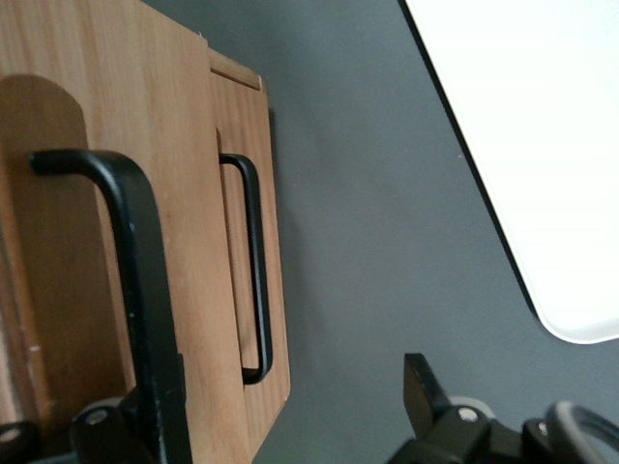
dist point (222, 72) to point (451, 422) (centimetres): 27.3
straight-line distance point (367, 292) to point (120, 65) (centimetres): 29.1
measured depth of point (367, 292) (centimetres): 37.6
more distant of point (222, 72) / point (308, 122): point (308, 122)
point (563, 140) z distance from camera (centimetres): 30.3
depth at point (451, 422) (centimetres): 9.2
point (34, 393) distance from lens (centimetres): 11.2
